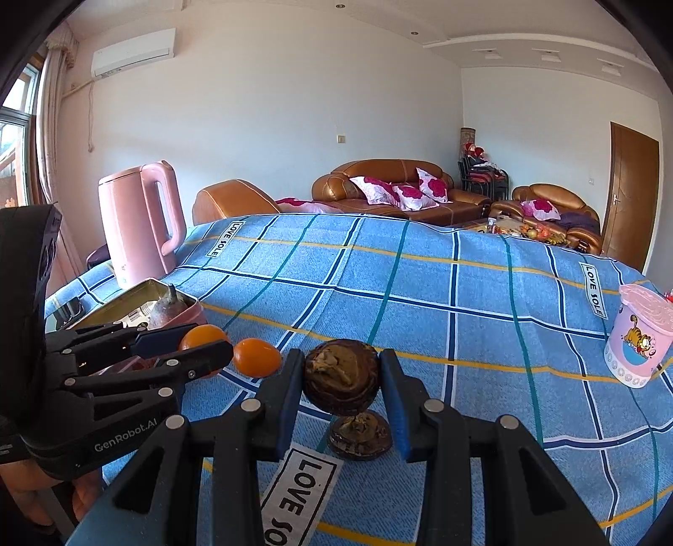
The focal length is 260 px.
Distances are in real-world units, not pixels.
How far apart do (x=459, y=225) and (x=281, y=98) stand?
2.241 metres

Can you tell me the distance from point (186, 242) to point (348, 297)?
0.405m

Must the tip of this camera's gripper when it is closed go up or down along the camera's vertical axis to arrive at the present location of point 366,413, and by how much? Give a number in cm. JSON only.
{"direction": "down", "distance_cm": 4.2}

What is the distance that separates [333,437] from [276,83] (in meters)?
2.739

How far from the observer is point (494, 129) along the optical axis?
2979 millimetres

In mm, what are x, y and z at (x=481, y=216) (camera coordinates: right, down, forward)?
(1767, -899, 2776)

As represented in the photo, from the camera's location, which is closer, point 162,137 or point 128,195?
point 128,195

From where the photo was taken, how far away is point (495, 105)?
274.2cm

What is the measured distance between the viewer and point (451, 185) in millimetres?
3114

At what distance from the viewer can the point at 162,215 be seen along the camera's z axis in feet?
1.247

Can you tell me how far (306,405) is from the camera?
0.179m

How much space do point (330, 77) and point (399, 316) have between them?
114.88 inches

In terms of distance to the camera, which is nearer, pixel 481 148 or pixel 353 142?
pixel 353 142

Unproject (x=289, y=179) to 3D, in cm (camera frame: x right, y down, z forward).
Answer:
(-49.9, -108.5, 236.0)

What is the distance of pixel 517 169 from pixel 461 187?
1005 millimetres

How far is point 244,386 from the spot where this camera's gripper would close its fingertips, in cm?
11.4

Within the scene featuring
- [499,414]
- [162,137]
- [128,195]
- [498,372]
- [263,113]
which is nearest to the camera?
[499,414]

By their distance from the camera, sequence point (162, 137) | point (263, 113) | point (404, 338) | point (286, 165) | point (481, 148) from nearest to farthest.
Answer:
point (404, 338) < point (162, 137) < point (263, 113) < point (286, 165) < point (481, 148)

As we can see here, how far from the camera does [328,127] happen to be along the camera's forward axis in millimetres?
2333

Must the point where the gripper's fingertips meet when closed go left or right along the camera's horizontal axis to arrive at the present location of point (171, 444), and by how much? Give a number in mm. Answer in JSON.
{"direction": "left", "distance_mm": 50}

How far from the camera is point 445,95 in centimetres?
294.9

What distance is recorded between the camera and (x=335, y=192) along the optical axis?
2292 millimetres

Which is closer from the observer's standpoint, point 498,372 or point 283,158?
point 498,372

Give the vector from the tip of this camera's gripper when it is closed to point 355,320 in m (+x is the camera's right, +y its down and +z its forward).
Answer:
(0.015, -0.004, 0.136)

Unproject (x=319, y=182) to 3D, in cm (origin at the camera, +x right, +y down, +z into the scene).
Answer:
(-19.7, -107.0, 242.0)

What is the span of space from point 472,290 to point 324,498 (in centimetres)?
26.8

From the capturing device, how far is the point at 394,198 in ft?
7.286
